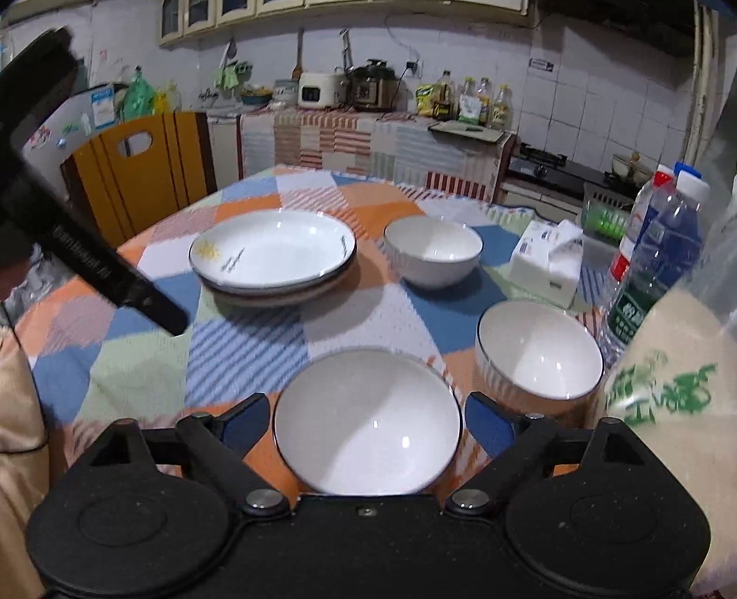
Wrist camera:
Q: Which has the lower depth value, the cluttered kitchen counter seen at x=371, y=130 or the point at x=427, y=307?
A: The point at x=427, y=307
Q: Which has the lower depth value, the point at x=419, y=331 or the point at x=180, y=124?
A: The point at x=419, y=331
Q: Which has the lower depth value, the point at x=385, y=126 or the yellow chair seen at x=142, y=167?
A: The yellow chair seen at x=142, y=167
Q: Which has the lower depth value, the point at x=366, y=183 or the point at x=254, y=233?
A: The point at x=254, y=233
Q: Give me the range from the camera to the point at x=386, y=134.
A: About 137.8 centimetres
